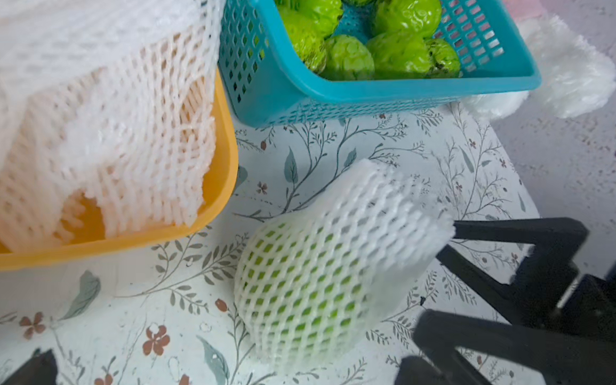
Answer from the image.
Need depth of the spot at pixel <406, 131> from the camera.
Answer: 16.7 inches
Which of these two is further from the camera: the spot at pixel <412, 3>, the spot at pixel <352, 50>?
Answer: the spot at pixel <412, 3>
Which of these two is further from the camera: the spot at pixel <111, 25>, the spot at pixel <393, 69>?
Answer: the spot at pixel <393, 69>
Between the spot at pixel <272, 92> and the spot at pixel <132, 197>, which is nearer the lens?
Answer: the spot at pixel <132, 197>
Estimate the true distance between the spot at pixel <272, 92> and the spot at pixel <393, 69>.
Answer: 6.2 inches
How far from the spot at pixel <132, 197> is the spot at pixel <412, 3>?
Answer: 14.4 inches
